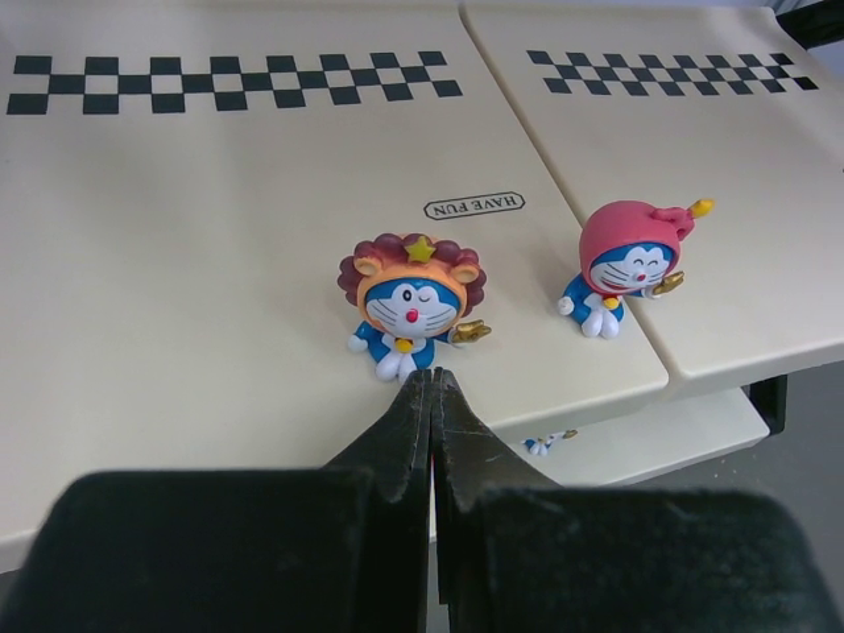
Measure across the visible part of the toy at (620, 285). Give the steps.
Real span: about 4.5 cm
Opposite edges: (602, 335), (652, 205)
Apparent span = sqrt((652 - 602)^2 + (335 - 205)^2) = 139 px
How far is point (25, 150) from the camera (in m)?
0.183
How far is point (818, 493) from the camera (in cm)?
41.6
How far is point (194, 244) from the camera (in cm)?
17.4
